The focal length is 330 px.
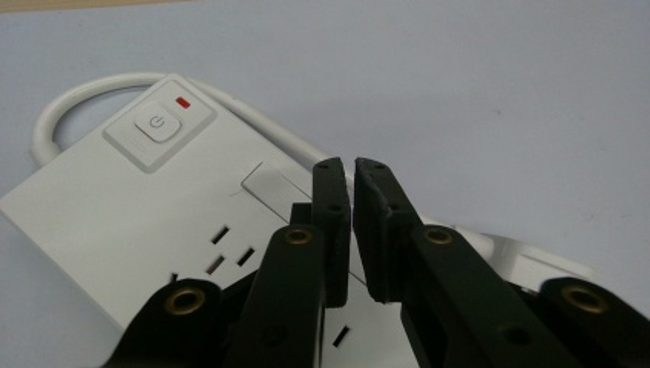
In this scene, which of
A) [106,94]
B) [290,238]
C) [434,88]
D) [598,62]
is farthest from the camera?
[598,62]

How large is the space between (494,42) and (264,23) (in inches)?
5.84

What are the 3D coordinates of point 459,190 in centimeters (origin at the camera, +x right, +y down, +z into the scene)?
(6.9, 0.3, 17.1)

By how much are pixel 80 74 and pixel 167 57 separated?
4.4 centimetres

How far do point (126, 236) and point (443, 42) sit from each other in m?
0.205

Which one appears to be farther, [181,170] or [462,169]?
[462,169]

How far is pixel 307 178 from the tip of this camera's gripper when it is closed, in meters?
0.030

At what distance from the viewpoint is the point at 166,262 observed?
11.8cm

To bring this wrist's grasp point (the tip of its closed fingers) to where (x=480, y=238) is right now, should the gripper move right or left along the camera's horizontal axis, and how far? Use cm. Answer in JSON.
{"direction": "right", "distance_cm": 5.5}

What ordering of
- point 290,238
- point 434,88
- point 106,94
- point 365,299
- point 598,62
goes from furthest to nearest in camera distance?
point 598,62
point 434,88
point 106,94
point 365,299
point 290,238

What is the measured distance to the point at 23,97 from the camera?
16.3cm

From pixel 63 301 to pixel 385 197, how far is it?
13.4cm

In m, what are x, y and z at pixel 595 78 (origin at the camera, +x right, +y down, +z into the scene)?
(0.175, -0.068, 0.214)

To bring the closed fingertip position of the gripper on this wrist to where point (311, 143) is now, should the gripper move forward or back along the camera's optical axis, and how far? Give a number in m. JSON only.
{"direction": "forward", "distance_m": 0.059}

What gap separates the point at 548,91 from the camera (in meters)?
0.205

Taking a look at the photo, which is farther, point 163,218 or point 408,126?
point 408,126

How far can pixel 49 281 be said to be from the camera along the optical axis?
132 millimetres

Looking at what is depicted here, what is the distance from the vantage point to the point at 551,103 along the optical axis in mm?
201

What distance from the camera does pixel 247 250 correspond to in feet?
0.403

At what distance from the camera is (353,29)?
206mm

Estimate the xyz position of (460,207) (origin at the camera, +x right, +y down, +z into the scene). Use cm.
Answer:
(6.8, 1.2, 16.7)

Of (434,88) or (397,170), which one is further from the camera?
(434,88)

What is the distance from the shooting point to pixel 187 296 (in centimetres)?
6.2

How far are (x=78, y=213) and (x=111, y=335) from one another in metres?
0.048

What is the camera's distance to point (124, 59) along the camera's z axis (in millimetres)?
179

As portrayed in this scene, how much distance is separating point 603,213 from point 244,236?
18.4 cm

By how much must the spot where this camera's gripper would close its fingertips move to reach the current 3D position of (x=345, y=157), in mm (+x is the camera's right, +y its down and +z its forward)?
(1, -16, 59)
